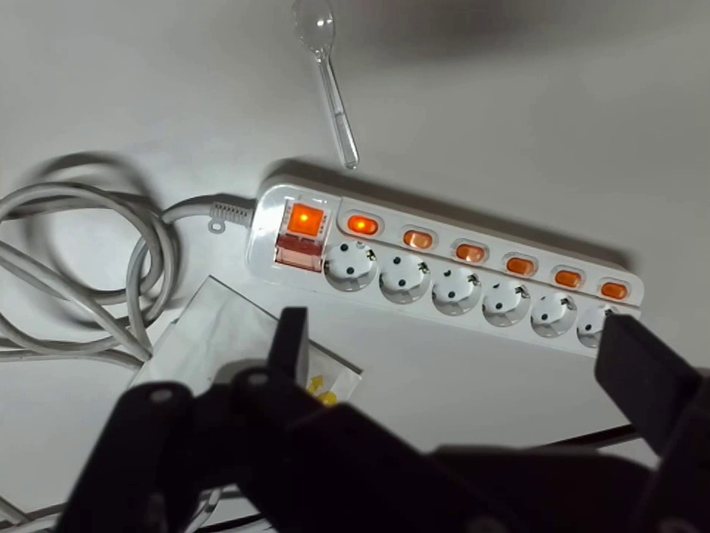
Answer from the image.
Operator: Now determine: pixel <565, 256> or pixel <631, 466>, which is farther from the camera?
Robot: pixel <565, 256>
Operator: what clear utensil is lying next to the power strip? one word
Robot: Spoon
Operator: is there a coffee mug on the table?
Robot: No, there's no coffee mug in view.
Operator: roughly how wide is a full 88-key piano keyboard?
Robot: A full 88-key piano keyboard is about 1.2 metres wide.
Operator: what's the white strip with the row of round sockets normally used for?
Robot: powering several devices from one outlet
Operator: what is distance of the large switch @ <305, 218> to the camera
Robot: 0.377 metres
